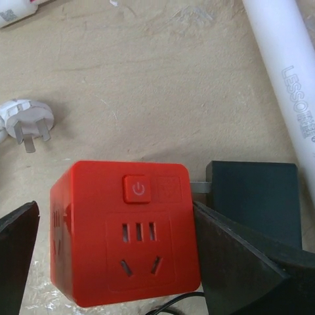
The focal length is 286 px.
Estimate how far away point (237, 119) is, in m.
0.184
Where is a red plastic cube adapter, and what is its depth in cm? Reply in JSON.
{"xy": [125, 243], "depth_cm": 11.7}
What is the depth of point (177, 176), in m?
0.133
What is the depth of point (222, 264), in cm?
10.3
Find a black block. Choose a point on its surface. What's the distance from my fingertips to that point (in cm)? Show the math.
Where the fingertips would meet: at (113, 212), depth ~ 14.8 cm
Black block: at (253, 197), depth ~ 14.9 cm
Forward = object depth - fingertip depth = 14.9 - 14.8 = 0.1 cm
Right of the fingertips ~ 7.4 cm
Down from the fingertips ~ -0.7 cm
Total distance = sqrt(forward**2 + right**2 + down**2) = sqrt(0.1**2 + 7.4**2 + (-0.7)**2) = 7.4 cm
